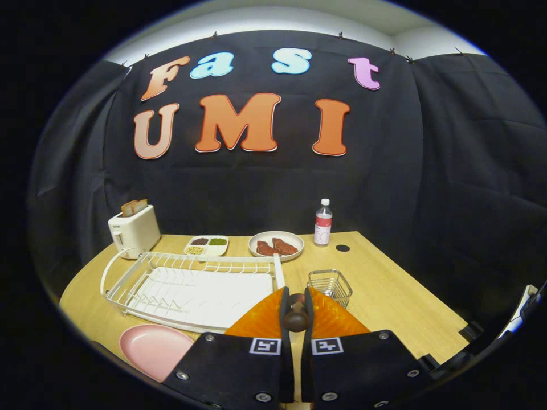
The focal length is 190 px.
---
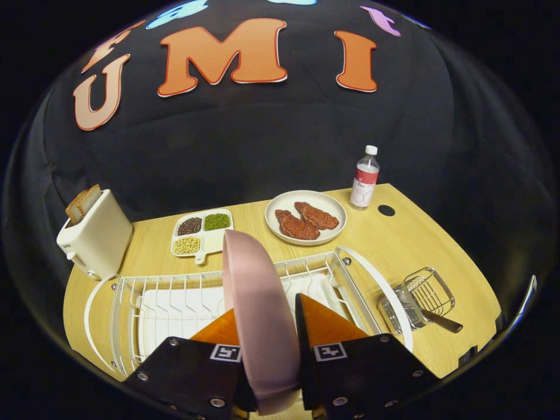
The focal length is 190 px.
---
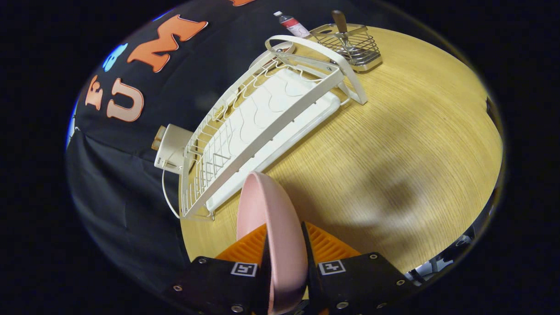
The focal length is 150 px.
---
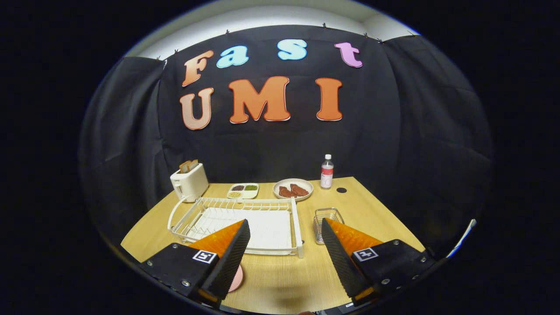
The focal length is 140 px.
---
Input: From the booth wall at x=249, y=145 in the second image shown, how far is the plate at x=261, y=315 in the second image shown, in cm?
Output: 51.2cm
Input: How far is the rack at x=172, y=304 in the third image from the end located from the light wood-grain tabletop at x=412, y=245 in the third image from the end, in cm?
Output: 52.3cm
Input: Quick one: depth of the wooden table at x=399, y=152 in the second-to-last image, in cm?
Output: 12.3cm
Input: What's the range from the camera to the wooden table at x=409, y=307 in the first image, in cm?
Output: 27.5cm
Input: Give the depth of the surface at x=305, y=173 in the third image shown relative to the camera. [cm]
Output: 19.7cm
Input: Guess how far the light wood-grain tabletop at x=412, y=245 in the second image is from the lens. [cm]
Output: 37.0cm
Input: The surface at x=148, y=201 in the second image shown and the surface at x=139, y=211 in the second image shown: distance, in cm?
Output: 7.1cm
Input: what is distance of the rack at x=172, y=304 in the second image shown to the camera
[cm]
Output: 25.1cm
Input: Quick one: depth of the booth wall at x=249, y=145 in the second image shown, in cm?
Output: 50.8cm
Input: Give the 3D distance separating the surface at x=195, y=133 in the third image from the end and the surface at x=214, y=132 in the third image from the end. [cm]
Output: 5.4cm
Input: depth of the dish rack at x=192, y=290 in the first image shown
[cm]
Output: 38.0cm
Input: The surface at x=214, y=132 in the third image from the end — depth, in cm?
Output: 46.1cm
